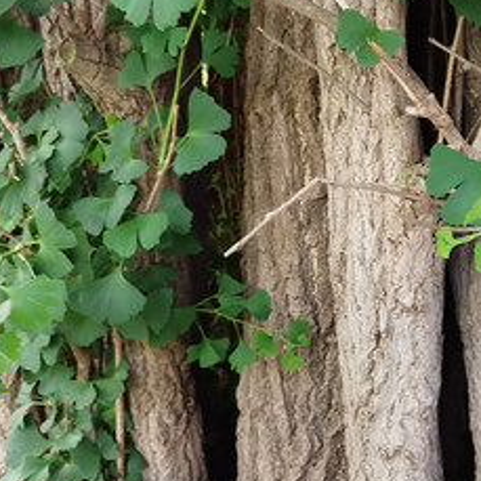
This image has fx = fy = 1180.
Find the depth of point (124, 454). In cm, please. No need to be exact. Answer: 113
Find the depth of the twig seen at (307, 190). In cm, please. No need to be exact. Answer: 88
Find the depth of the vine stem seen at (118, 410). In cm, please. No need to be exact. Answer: 111
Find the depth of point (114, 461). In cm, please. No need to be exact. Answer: 114
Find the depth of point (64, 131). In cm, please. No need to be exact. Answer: 103
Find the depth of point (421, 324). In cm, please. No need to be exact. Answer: 102
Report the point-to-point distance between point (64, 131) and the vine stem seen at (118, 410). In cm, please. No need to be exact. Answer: 27
